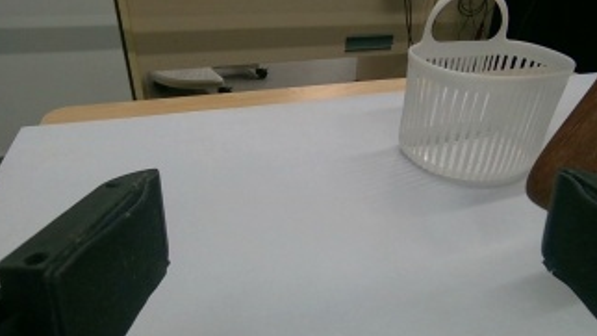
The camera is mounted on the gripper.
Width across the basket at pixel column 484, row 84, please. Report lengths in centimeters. 11.9 cm
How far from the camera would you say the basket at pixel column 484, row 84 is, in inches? 11.3 in
